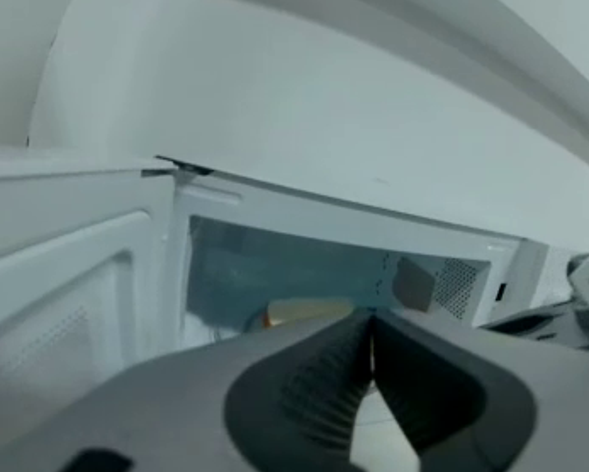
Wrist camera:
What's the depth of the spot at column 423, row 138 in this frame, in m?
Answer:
0.499
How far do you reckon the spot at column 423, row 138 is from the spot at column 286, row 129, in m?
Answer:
0.311
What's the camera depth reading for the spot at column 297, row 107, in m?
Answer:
0.471
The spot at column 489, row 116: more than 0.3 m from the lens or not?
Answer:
Yes
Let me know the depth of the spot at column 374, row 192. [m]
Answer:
0.527
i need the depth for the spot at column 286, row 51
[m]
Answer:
0.438
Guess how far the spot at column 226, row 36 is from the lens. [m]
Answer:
0.424
